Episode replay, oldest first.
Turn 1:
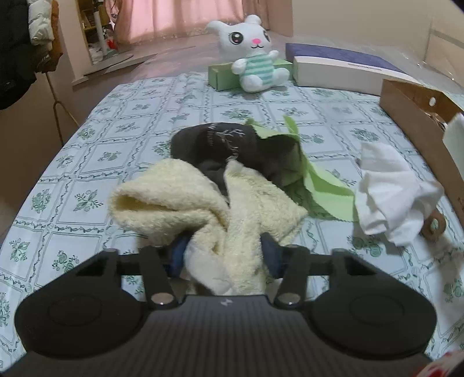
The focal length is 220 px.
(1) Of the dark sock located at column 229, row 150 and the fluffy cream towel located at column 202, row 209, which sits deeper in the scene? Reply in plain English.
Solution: Depth comparison of the dark sock located at column 229, row 150 and the fluffy cream towel located at column 202, row 209: the farther is the dark sock.
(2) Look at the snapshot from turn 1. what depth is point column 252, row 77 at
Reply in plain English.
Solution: The estimated depth of point column 252, row 77 from the camera is 14.8 inches.
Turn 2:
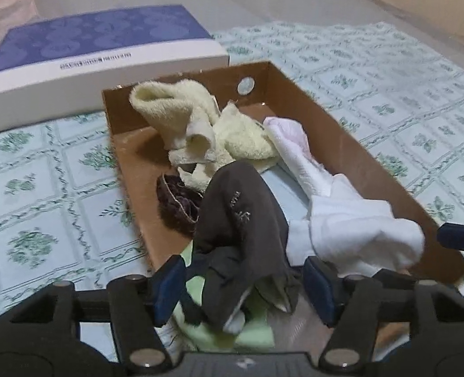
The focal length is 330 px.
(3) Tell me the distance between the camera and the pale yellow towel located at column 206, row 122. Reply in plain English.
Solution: As far as I can tell, the pale yellow towel located at column 206, row 122 is 10.8 inches from the camera.
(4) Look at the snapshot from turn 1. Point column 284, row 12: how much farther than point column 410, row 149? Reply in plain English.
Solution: From the viewpoint, point column 284, row 12 is farther than point column 410, row 149 by approximately 31.0 inches.
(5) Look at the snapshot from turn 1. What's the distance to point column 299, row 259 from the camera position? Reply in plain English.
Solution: The distance between the lens and point column 299, row 259 is 3.5 inches.
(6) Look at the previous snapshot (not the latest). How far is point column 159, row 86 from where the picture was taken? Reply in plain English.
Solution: Point column 159, row 86 is at a depth of 19.5 inches.
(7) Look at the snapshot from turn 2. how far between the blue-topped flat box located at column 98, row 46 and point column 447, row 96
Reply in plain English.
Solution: As the crow flies, the blue-topped flat box located at column 98, row 46 to point column 447, row 96 is 26.3 inches.
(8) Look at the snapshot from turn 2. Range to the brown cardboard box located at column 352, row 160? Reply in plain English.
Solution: From the lens, the brown cardboard box located at column 352, row 160 is about 12.3 inches away.
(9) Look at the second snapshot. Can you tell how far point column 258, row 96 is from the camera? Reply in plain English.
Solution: Point column 258, row 96 appears at a camera distance of 16.9 inches.
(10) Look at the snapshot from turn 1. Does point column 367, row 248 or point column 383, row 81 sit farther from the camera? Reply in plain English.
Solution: From the camera's viewpoint, the farther of point column 367, row 248 and point column 383, row 81 is point column 383, row 81.
